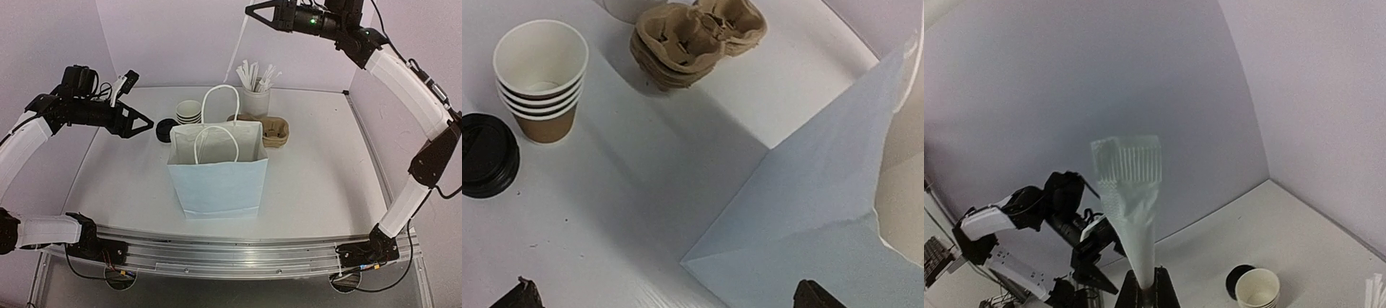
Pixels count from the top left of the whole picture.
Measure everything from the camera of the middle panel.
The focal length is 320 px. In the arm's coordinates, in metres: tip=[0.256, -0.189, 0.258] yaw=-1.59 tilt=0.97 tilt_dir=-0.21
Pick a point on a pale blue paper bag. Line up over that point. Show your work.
Pale blue paper bag: pixel (832, 218)
Where the gripper would land: (607, 297)
Gap right in the image: about 0.082 m
Gap up in the image: about 0.034 m
Image right, in the arm's axes = (cos(yaw), sin(yaw)) = (cos(-1.59), sin(-1.59)) = (-0.019, -1.000)
Image up, in the arm's axes = (-sin(yaw), cos(yaw)) = (1.000, -0.019)
Move = gap right * image right + gap up * image up = 0.082 * (-0.019, -1.000) + 0.034 * (1.000, -0.019) = (0.032, -0.083) m
New position = tip + move = (0.256, -0.189) + (0.032, -0.083) = (0.288, -0.272) m
Distance to move = sqrt(0.032^2 + (-0.083)^2) = 0.089 m
Lined up before moving (within 0.02 m)? 0.089 >= 0.02, so no
